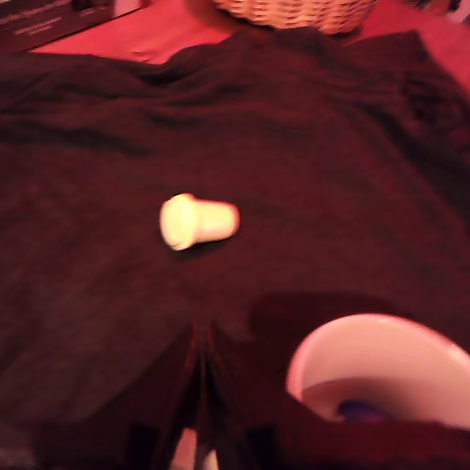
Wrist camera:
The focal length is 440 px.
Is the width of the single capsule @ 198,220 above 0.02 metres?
Yes.
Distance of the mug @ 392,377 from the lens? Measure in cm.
20.2 centimetres.
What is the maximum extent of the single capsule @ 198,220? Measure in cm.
5.5 centimetres.
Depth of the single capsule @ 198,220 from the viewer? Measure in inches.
11.2 inches.
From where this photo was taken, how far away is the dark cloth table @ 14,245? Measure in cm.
29.2 centimetres.
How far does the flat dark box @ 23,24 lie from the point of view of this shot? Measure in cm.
43.5 centimetres.
